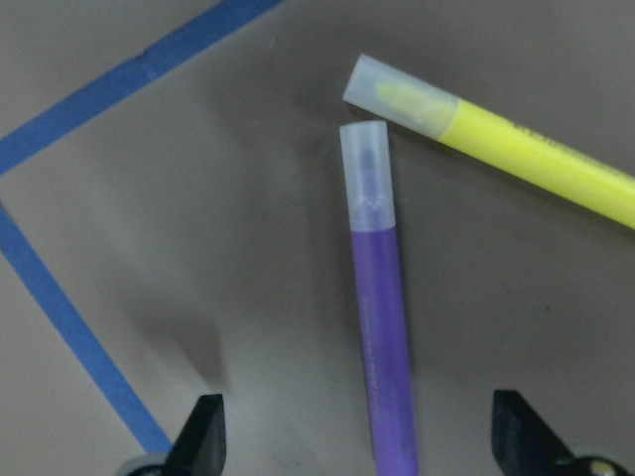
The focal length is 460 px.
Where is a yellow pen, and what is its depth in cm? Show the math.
Pixel: (517, 148)
Edges: (487, 164), (506, 120)
Apparent size = sqrt((506 - 487)**2 + (164 - 120)**2) = 48 px
Actual size ~ 1.5 cm
Distance = focal length * actual size / apparent size = 460 * 1.5 / 48 = 14.4 cm
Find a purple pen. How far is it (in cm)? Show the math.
Pixel: (382, 327)
Edges: (357, 301), (402, 297)
Apparent size = sqrt((402 - 357)**2 + (301 - 297)**2) = 45 px
Actual size ~ 1.6 cm
Distance = focal length * actual size / apparent size = 460 * 1.6 / 45 = 16.4 cm
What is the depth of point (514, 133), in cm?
15.0
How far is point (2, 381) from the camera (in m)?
0.163
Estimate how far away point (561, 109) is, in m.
0.161
